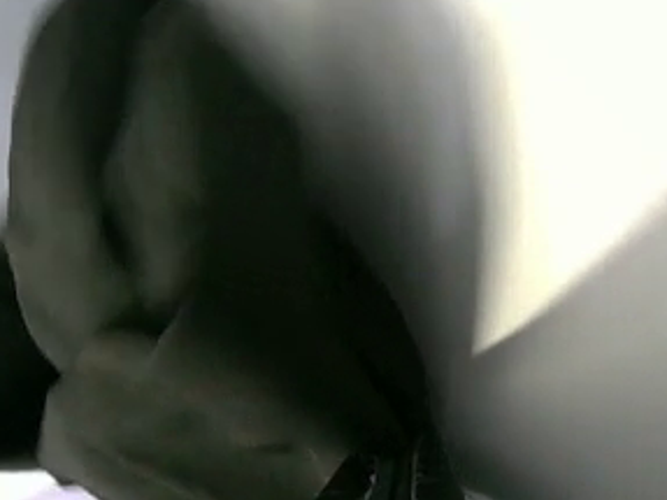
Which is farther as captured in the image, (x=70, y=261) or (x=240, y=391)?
(x=70, y=261)

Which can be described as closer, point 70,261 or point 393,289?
point 393,289

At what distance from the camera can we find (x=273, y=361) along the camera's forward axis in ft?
0.454

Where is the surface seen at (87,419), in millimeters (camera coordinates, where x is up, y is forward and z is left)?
(-31, 169, 44)

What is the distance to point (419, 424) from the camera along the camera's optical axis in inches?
5.47

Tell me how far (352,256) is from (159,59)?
0.042m

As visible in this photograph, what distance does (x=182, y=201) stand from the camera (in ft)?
0.462

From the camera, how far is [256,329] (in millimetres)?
139

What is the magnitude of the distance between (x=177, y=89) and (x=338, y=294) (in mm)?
39

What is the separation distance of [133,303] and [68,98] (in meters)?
0.034

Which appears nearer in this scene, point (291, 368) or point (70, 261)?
point (291, 368)

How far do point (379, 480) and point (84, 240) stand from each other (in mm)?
71

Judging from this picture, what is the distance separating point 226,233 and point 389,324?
0.028 meters

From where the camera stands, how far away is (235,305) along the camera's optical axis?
13.9cm

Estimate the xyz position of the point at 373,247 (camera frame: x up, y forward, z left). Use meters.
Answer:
(0.000, 0.139, -0.006)

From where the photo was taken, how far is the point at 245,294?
140 mm

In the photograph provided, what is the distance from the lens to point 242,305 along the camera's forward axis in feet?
0.457

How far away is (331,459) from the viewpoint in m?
0.139

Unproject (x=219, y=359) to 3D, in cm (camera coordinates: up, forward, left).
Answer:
(-1.7, 13.9, 1.7)

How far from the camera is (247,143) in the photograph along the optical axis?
14.3 cm
